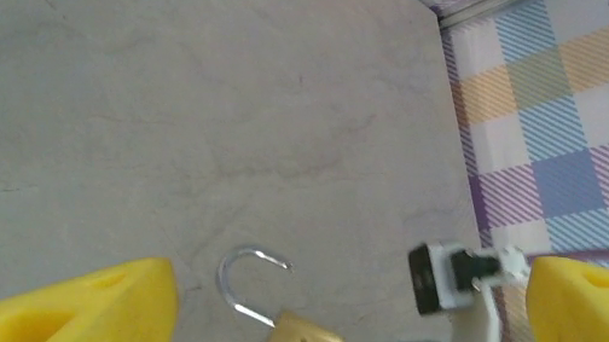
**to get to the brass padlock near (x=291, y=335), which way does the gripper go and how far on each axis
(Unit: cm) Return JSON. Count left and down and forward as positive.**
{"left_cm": 3.1, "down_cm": 14.9, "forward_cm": 10.5}

